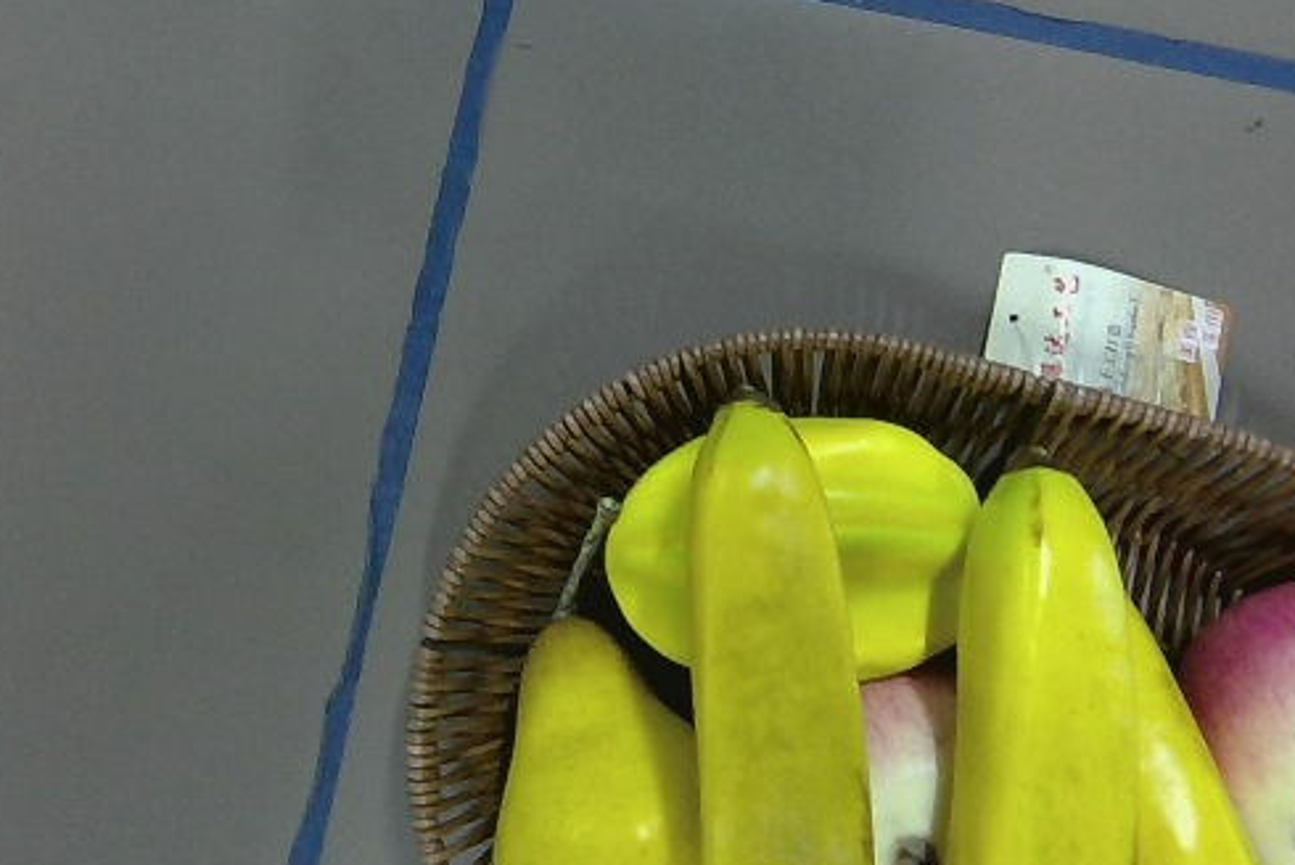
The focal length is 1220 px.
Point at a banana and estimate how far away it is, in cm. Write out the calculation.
Location: (1039, 853)
Edges: (957, 695), (1134, 703)
Apparent size = √((1134 - 957)² + (703 - 695)²) = 177 px
Actual size ≈ 3.9 cm
Distance from the camera = focal length · actual size / apparent size = 1220 · 3.9 / 177 = 26.9 cm
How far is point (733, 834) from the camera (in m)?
0.271
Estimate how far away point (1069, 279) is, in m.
0.378
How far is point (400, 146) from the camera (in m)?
0.395
